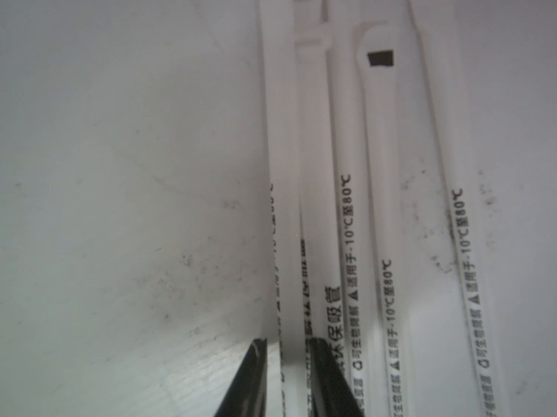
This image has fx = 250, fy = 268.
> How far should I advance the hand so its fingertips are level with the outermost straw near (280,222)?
about 1.8cm
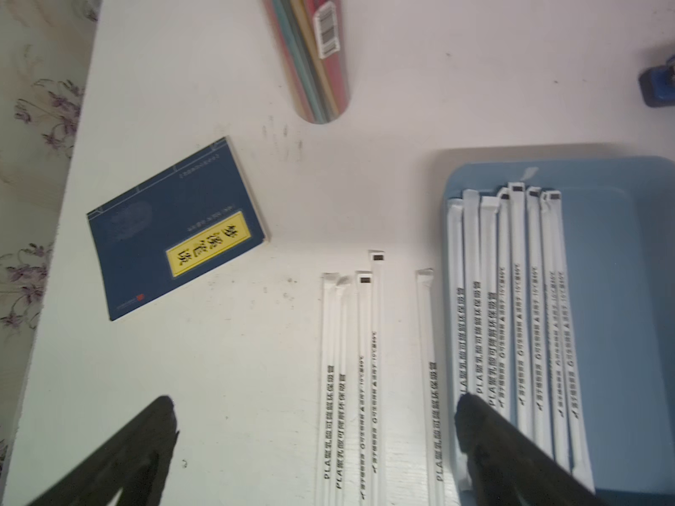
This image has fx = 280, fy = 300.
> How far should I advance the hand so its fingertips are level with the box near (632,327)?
about 12.3cm
